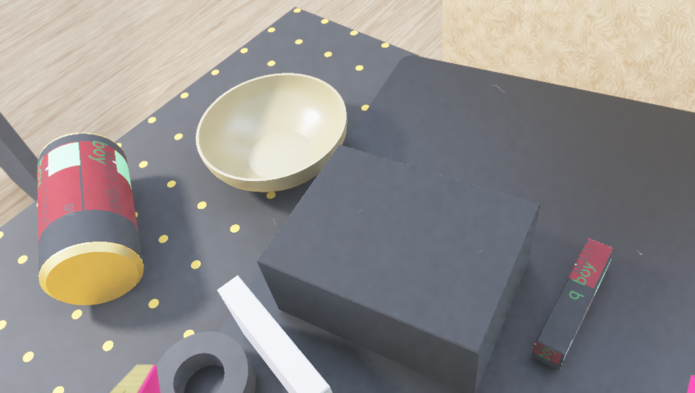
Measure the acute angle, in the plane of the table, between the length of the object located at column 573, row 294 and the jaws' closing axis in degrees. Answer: about 57 degrees
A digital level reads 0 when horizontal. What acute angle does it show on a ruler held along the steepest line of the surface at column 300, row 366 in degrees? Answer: about 0 degrees
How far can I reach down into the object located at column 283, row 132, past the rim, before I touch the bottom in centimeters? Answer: about 4 centimetres
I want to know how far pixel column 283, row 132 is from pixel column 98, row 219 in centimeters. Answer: about 17 centimetres
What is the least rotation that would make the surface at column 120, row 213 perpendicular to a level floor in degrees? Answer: about 28 degrees
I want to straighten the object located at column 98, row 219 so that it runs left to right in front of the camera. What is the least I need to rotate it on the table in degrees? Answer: about 70 degrees
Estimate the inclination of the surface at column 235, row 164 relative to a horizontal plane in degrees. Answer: about 30 degrees
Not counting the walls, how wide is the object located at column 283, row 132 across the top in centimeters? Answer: about 12 centimetres
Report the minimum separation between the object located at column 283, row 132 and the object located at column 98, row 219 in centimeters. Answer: about 6 centimetres
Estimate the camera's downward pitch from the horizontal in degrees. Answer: about 50 degrees
